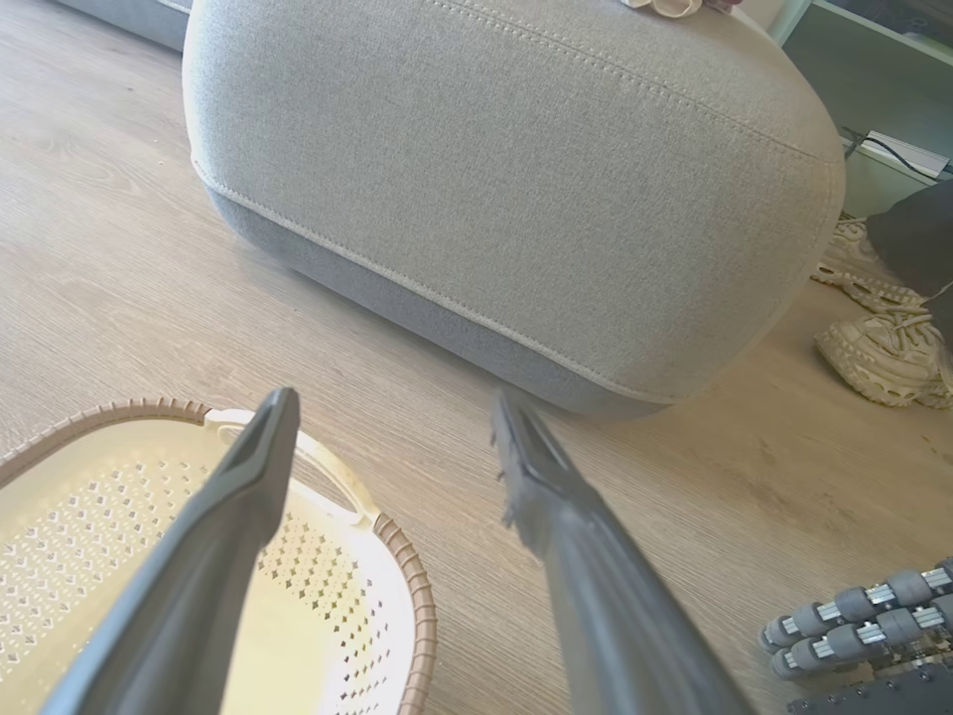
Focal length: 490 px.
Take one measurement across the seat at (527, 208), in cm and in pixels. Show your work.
Physical size ~ 55.0 cm
Opposite edges: (217, 208), (840, 208)
Size in the image = 840 - 217 = 623 px
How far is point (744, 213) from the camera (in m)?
0.327
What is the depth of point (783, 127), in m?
0.316
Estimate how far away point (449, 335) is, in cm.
50.6
